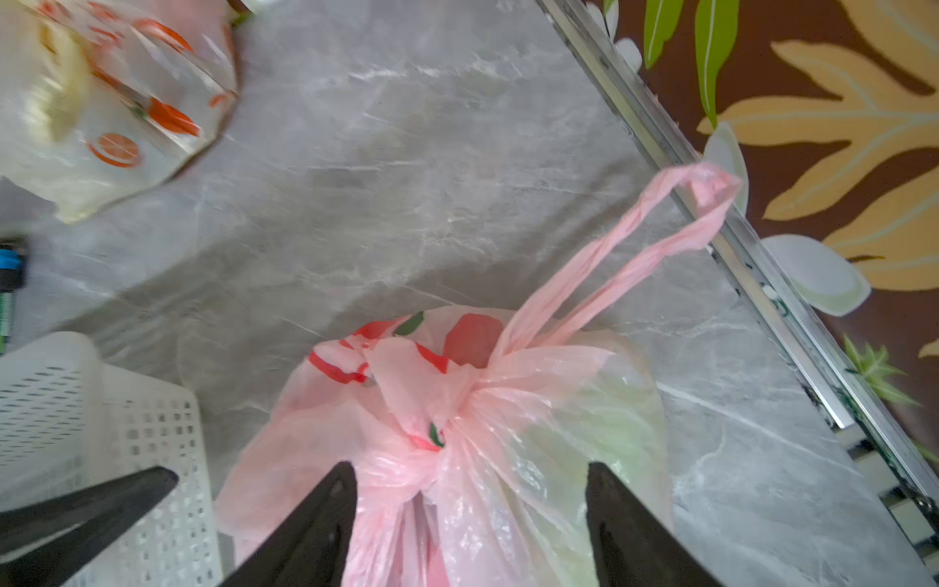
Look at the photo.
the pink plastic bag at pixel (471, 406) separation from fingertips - 0.07 m.
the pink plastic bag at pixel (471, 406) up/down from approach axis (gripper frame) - 0.03 m down.
